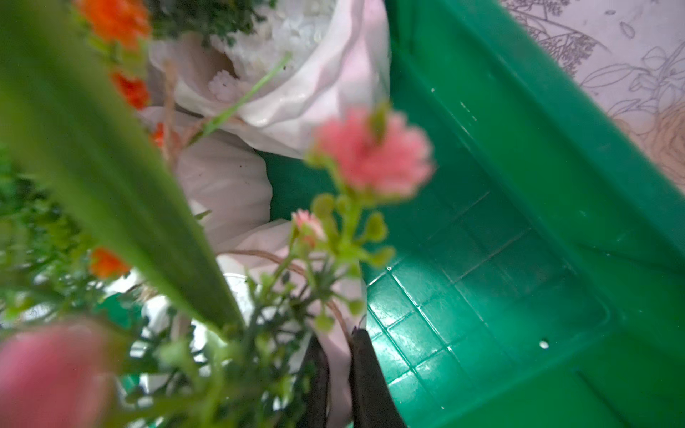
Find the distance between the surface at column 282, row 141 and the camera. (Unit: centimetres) 10.4
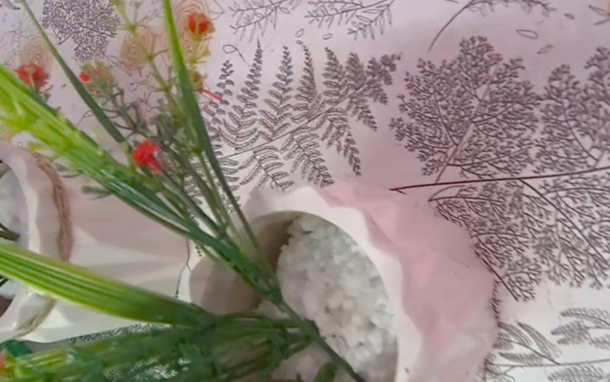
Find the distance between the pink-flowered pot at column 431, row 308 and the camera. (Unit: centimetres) 13.9
